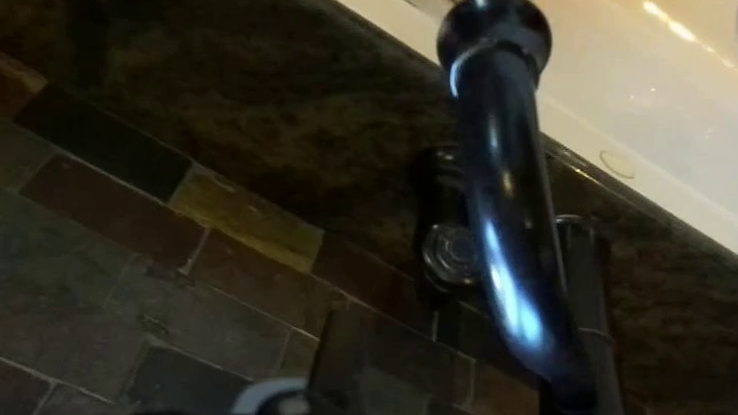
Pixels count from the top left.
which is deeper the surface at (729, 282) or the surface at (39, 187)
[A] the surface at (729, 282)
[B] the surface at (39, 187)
[A] the surface at (729, 282)
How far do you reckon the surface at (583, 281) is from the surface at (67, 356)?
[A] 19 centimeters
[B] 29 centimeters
[B] 29 centimeters
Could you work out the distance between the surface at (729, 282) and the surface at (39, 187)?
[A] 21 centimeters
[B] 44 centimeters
[B] 44 centimeters
